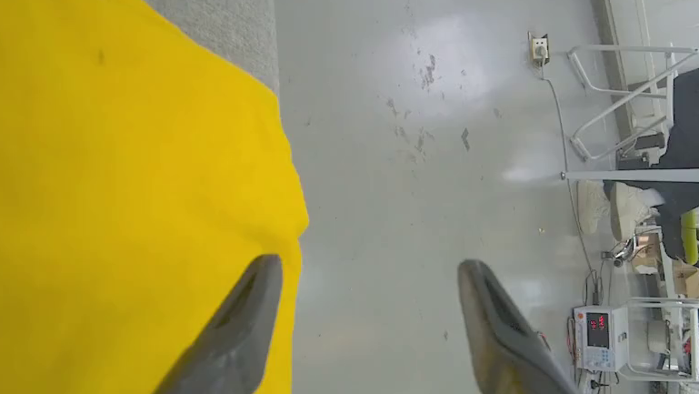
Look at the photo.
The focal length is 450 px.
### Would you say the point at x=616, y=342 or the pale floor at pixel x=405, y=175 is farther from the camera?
the point at x=616, y=342

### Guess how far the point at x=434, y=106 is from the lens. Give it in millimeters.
~1093mm

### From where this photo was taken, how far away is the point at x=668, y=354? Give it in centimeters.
~275.1cm

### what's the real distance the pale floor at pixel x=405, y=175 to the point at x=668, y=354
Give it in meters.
~2.803m

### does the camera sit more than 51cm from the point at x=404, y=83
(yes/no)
yes

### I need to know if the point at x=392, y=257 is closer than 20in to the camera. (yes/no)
no

